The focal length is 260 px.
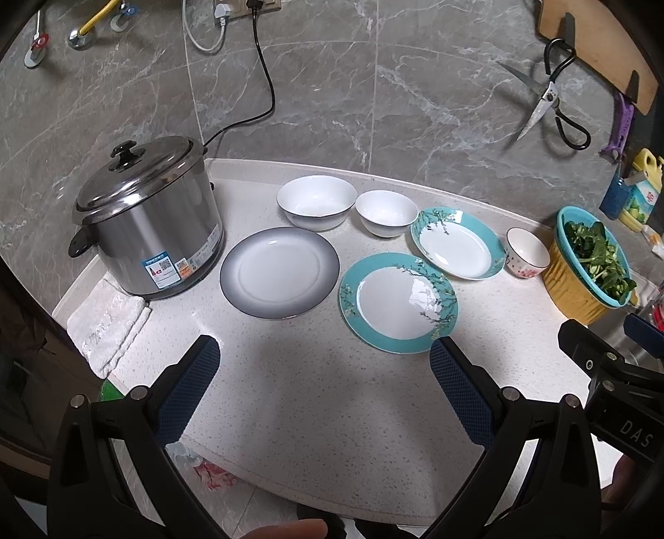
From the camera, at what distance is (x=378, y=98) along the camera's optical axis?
0.359m

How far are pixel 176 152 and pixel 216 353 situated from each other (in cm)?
29.2

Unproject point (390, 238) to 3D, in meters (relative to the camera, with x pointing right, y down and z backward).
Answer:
(0.107, -0.053, -0.431)

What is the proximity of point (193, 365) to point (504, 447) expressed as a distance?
100mm

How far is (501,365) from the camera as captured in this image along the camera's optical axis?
274mm

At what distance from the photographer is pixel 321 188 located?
0.480 meters

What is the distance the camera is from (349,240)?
429 mm

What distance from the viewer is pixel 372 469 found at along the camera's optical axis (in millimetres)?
207

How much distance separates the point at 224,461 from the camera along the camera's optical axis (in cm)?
21.0

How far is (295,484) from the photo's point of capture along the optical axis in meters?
0.198

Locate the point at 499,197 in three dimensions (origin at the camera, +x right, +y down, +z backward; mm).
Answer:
(335, -140, -410)

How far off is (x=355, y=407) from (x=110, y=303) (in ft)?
1.338

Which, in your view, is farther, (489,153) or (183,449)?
(489,153)

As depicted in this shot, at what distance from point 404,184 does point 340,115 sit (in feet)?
0.576

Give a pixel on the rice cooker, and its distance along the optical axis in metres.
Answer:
(152, 220), 0.255 metres

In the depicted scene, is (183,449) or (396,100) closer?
(183,449)

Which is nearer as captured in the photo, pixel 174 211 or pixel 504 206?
pixel 174 211

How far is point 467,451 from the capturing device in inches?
8.12
